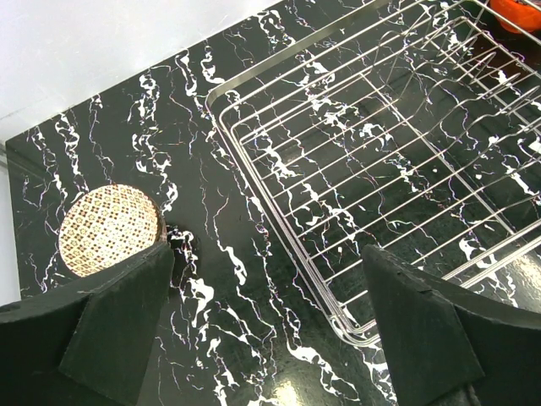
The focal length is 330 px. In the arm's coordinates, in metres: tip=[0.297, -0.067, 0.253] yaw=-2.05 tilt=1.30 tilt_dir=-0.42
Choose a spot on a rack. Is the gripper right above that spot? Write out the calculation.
Rack: at (380, 152)
Where the gripper would land: (311, 312)
Gap right in the image ≈ 0.098 m
Gap up in the image ≈ 0.197 m
Image right, in the arm's axes = (cos(yaw), sin(yaw)) = (cos(-2.05), sin(-2.05)) = (-0.461, -0.887)
Image up, in the arm's axes = (-sin(yaw), cos(yaw)) = (0.887, -0.461)
Move = gap right * image right + gap up * image up = 0.098 * (-0.461, -0.887) + 0.197 * (0.887, -0.461) = (0.130, -0.178) m
New position = tip + move = (0.297, -0.067) + (0.130, -0.178) = (0.427, -0.245) m
Distance to move = sqrt(0.130^2 + (-0.178)^2) = 0.220 m
Lined up (within 0.02 m)? 0.220 >= 0.02, so no
